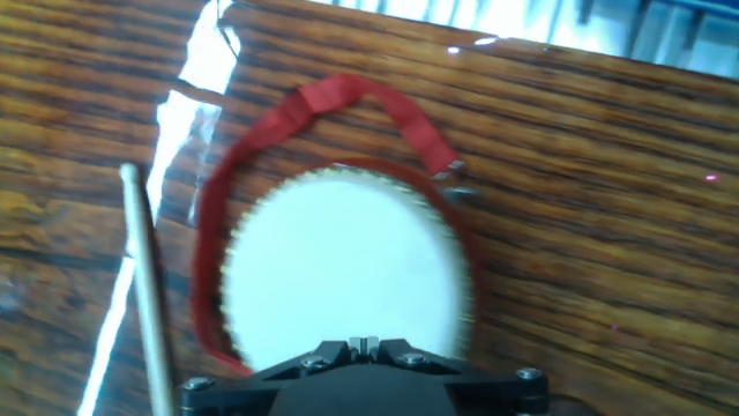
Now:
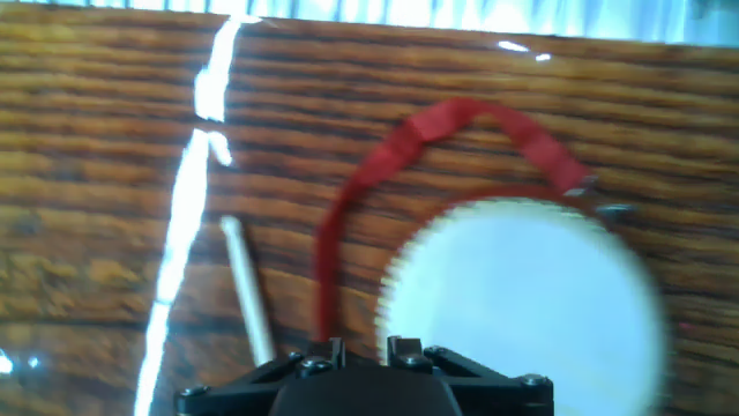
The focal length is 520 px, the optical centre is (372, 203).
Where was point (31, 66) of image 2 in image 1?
out of view
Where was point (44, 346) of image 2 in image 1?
out of view
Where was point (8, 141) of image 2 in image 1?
out of view
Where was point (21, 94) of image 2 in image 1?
out of view
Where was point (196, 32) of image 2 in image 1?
out of view
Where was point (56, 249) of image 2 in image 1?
out of view
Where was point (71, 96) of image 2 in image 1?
out of view
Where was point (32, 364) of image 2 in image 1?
out of view
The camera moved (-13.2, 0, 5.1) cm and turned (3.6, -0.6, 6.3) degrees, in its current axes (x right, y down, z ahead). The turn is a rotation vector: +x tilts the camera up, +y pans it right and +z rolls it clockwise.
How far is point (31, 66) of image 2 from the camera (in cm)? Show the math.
Same point in image 1: out of view, so can't triangulate
Depth ~ 48.3 cm
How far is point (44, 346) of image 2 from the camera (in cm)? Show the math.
Same point in image 1: out of view, so can't triangulate
Depth ~ 47.0 cm
